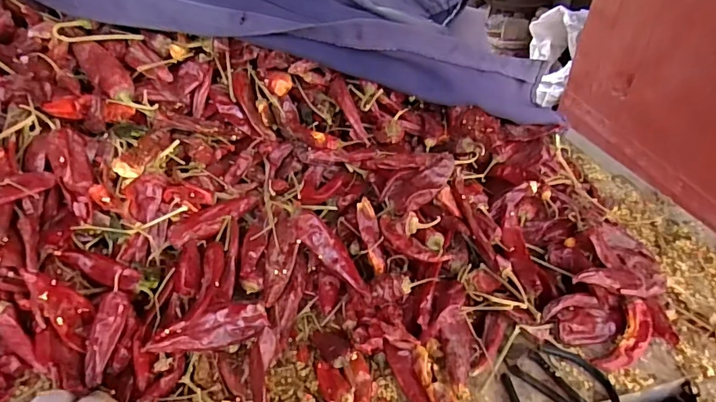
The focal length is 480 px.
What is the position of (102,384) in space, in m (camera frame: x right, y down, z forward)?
(-0.228, 0.163, 0.429)

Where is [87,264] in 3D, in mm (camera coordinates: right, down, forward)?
(-266, 62, 474)

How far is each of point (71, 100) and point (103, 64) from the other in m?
0.05

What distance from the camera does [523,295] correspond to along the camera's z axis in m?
0.50

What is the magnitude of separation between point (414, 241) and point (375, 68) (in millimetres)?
199

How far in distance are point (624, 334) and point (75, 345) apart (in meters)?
0.54

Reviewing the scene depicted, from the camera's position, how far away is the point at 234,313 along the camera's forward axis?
47.0 cm

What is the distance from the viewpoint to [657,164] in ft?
4.83

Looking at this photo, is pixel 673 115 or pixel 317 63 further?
pixel 673 115

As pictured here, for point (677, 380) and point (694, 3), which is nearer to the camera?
point (677, 380)

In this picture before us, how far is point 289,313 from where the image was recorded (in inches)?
19.54

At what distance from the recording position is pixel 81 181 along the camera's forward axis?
0.47 metres

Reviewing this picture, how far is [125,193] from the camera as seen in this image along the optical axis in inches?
19.59

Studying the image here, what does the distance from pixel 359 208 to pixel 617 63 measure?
4.715 feet

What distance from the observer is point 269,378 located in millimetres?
462

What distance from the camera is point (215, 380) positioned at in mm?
445

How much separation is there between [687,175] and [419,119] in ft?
3.82

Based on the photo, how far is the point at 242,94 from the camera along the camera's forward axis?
567 mm

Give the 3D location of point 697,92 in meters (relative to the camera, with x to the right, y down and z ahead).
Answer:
(0.911, -0.291, 1.292)

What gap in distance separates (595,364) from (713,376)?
123 mm

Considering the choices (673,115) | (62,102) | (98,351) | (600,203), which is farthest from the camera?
(673,115)

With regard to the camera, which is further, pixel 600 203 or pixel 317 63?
pixel 600 203

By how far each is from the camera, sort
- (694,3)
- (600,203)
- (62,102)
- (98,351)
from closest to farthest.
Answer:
(98,351) < (62,102) < (600,203) < (694,3)
